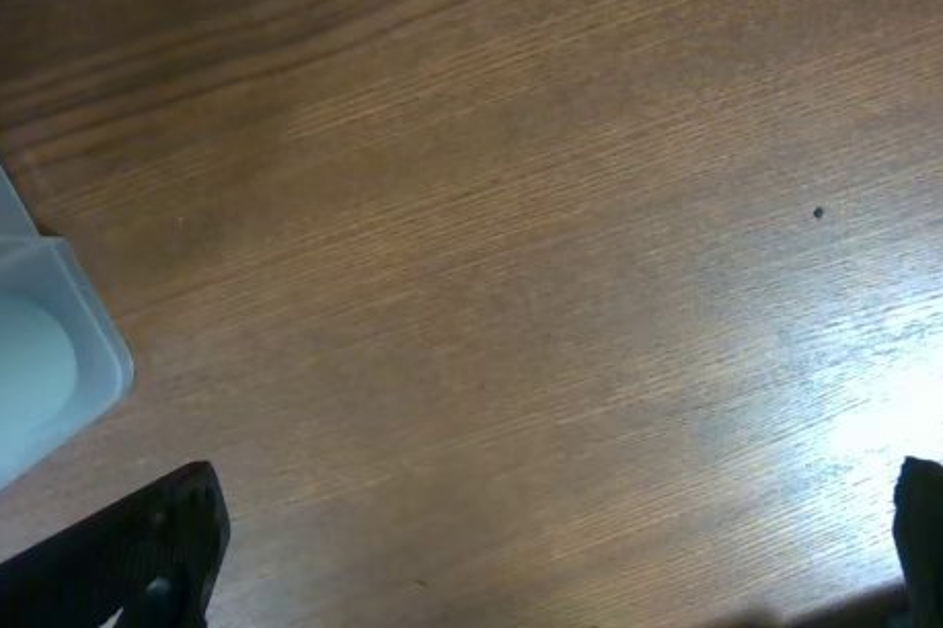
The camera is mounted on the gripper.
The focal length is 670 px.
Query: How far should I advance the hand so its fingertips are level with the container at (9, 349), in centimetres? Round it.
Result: Around 16 cm forward.
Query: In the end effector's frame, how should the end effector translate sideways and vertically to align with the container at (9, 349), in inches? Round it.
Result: The gripper should go 9 in to the left and 3 in down.
